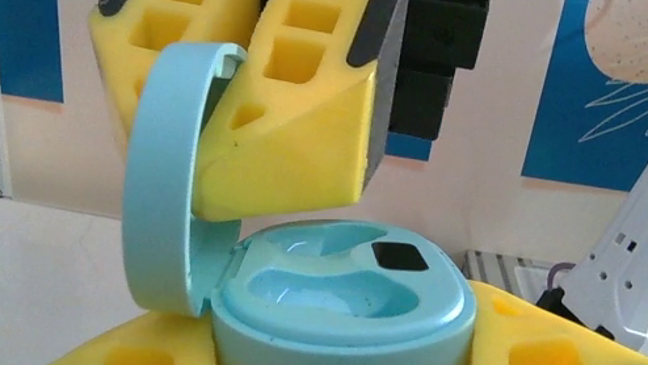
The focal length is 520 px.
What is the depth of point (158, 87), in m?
0.07
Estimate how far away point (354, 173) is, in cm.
9.8
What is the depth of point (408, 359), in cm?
6.1
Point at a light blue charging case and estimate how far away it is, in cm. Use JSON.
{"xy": [344, 318], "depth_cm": 6.4}
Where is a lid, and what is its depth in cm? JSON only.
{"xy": [167, 239], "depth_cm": 6.8}
